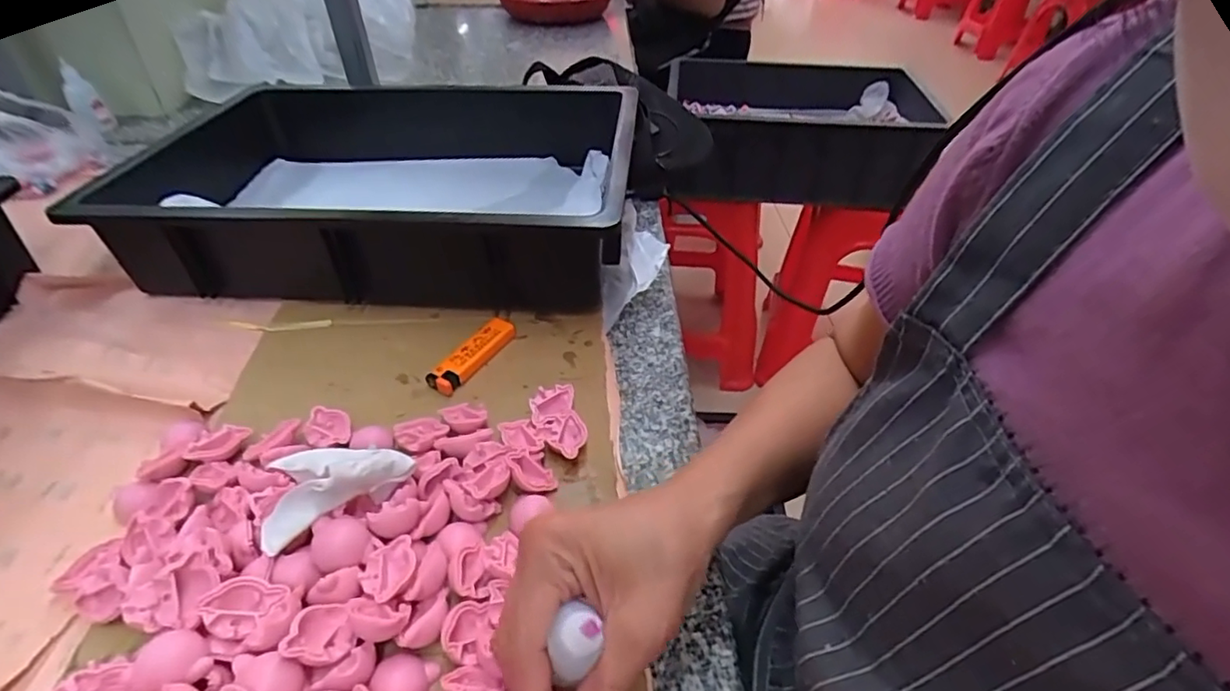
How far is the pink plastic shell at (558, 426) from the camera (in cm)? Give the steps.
Endpoints: (546, 388), (570, 459)
Physical size ≈ 5.2 cm
Size in the image = √((570 − 546)² + (459 − 388)²) = 75 px
Focal length ≈ 600 px
Distance from the camera = focal length × physical size / size in the image = 600 × 5.2 / 75 = 41.6 cm
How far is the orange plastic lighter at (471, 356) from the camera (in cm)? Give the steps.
Endpoints: (434, 389), (509, 320)
Physical size ≈ 7.9 cm
Size in the image = √((509 − 434)² + (389 − 320)²) = 102 px
Distance from the camera = focal length × physical size / size in the image = 600 × 7.9 / 102 = 46.5 cm
